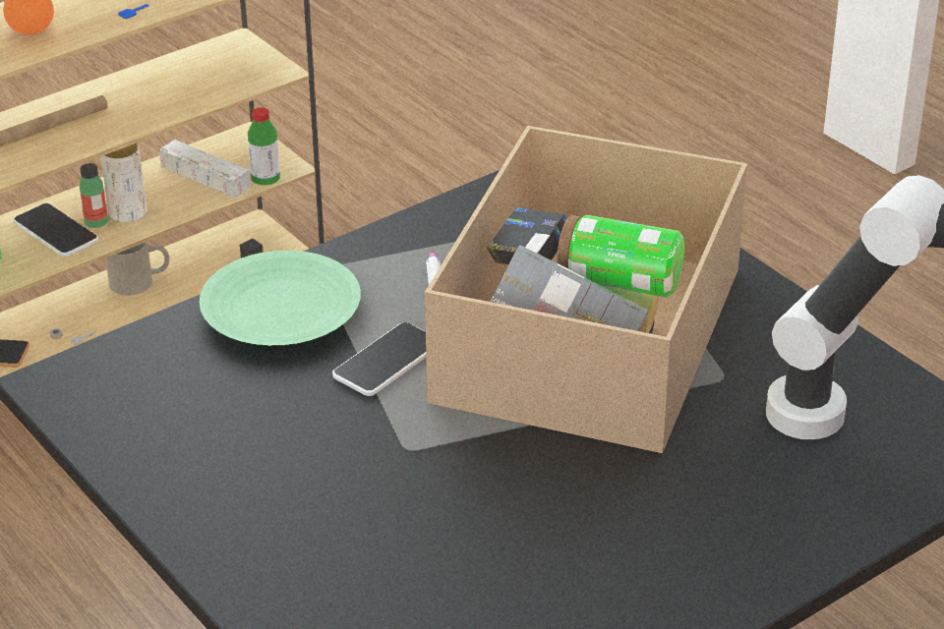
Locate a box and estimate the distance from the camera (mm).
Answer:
[527, 234], 2514 mm

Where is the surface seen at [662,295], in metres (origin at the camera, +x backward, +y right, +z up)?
(-2.448, 0.232, 0.023)

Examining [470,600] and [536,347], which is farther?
[536,347]

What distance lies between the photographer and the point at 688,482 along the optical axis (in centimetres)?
236.9

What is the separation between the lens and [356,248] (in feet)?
9.062

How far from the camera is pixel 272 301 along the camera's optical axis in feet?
8.710

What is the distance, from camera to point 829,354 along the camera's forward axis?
235.2 centimetres

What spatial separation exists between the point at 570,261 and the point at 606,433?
0.707 ft

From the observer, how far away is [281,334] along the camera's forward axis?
2.595m

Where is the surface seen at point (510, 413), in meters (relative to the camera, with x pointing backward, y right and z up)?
(-2.452, 0.047, -0.121)

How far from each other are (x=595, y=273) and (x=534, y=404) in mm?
177

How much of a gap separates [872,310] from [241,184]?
3.857 ft

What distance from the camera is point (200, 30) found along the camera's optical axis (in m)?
4.560

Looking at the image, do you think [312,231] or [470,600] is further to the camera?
[312,231]

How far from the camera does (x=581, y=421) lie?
7.944 ft

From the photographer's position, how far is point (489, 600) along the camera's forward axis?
2.213 metres

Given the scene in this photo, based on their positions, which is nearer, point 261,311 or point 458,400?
point 458,400

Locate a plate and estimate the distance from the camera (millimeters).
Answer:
[279, 298], 2660 millimeters

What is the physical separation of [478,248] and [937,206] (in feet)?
2.009
